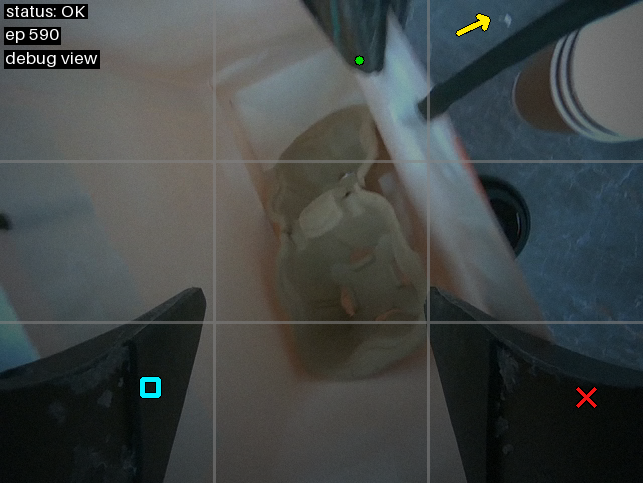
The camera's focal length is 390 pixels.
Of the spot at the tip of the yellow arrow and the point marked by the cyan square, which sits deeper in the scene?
the spot at the tip of the yellow arrow
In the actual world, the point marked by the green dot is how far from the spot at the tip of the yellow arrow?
around 29.8 centimeters
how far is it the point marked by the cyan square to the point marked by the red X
around 9.6 centimeters
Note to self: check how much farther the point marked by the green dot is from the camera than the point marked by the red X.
around 3.3 centimeters
